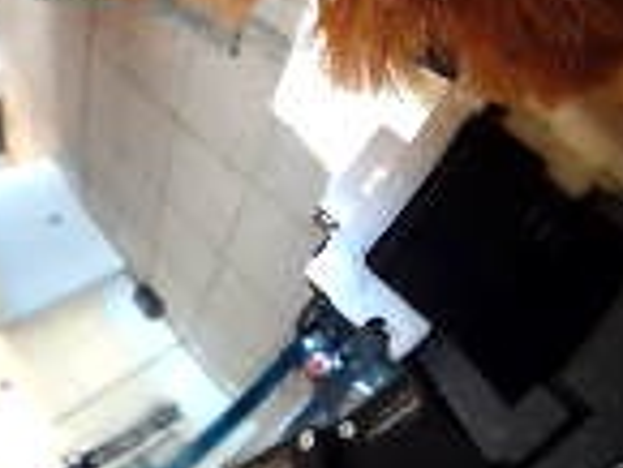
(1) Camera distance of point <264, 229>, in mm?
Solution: The camera is 1762 mm from point <264, 229>.
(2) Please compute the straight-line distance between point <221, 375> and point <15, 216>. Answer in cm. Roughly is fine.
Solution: Looks like 282 cm.
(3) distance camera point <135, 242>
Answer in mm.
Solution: 2754 mm or so.
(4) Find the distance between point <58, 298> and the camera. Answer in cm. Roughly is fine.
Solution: 265 cm from the camera.
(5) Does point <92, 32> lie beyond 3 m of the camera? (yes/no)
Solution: No
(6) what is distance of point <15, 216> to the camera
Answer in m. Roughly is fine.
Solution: Approximately 2.79 m.
